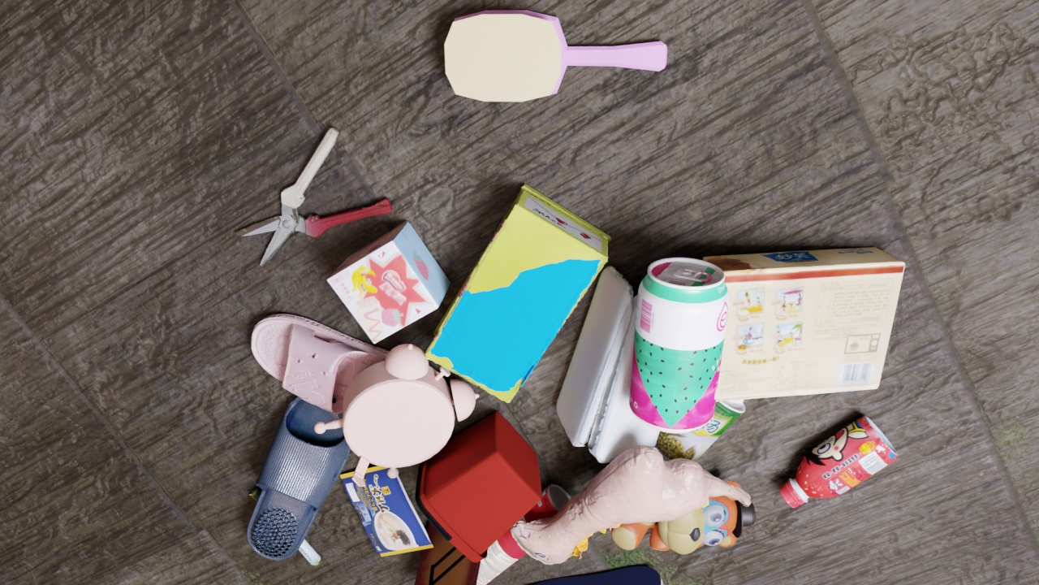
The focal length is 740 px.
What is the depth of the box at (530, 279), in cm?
84.8
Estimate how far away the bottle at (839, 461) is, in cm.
89.6
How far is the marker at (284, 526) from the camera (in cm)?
104.8
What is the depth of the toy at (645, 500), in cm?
87.8
